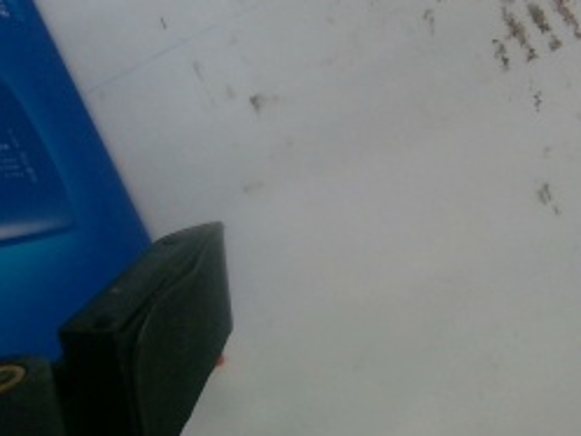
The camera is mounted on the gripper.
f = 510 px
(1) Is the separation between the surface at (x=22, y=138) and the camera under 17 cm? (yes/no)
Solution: no
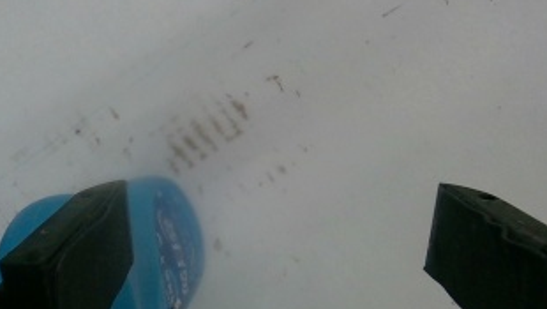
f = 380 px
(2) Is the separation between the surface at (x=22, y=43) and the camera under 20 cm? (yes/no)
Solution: no
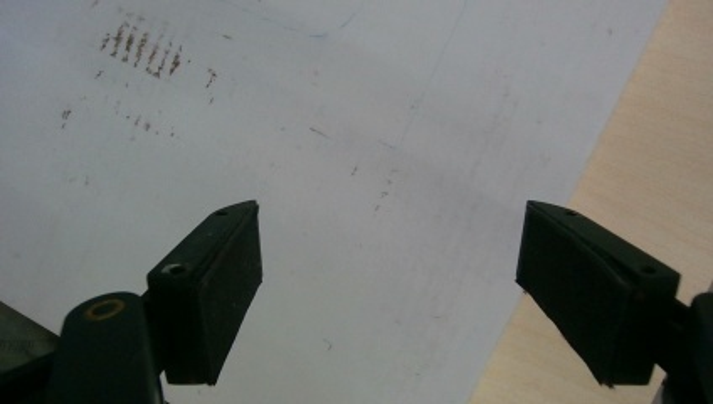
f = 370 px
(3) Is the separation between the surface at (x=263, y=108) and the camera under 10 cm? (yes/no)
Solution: no
